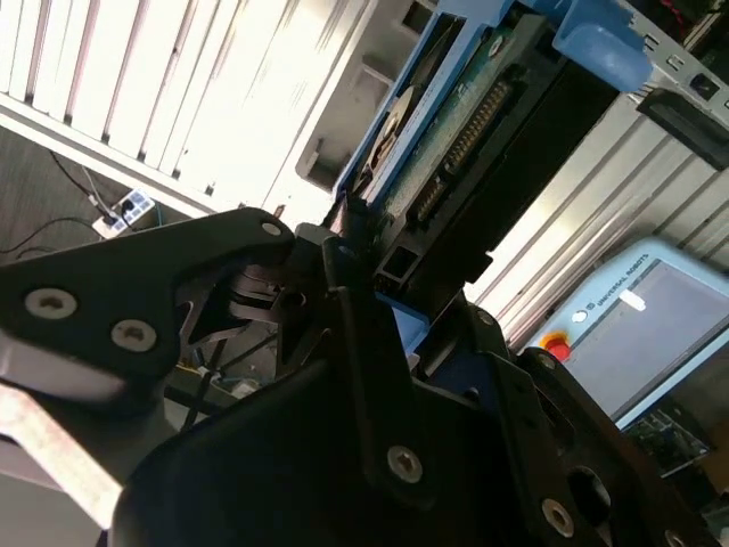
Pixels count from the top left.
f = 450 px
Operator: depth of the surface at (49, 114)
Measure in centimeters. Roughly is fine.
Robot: About 47 centimeters.
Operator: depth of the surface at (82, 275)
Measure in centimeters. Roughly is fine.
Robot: About 7 centimeters.
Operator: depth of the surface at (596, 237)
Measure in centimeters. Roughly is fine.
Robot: About 54 centimeters.
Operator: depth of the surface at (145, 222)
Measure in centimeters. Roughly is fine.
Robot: About 145 centimeters.
